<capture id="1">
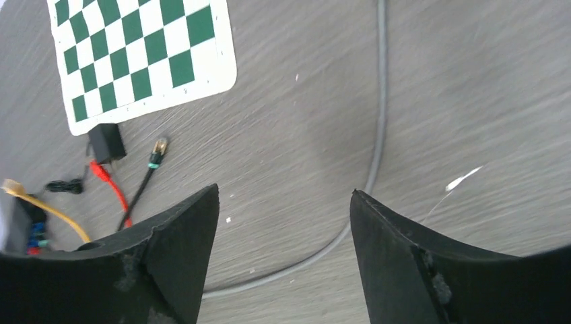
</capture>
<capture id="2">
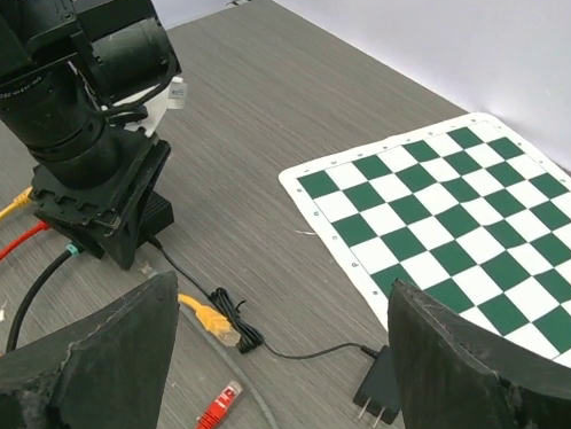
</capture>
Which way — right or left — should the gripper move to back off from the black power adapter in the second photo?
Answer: left
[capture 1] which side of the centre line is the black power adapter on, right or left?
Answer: left
